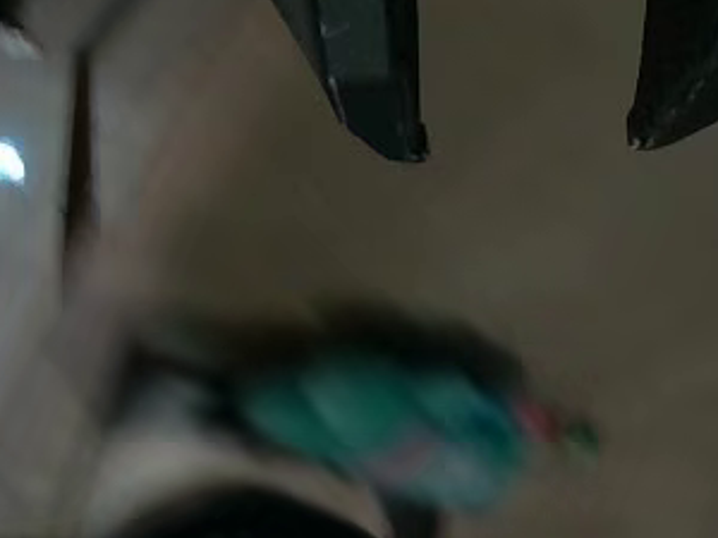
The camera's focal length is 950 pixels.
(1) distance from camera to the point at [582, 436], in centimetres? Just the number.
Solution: 41.5
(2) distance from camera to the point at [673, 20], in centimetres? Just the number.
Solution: 8.8
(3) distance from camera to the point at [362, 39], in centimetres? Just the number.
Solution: 8.2
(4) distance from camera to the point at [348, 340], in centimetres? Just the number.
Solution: 33.5
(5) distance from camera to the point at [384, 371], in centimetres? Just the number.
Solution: 33.3
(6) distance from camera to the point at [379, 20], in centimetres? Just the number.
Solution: 8.1
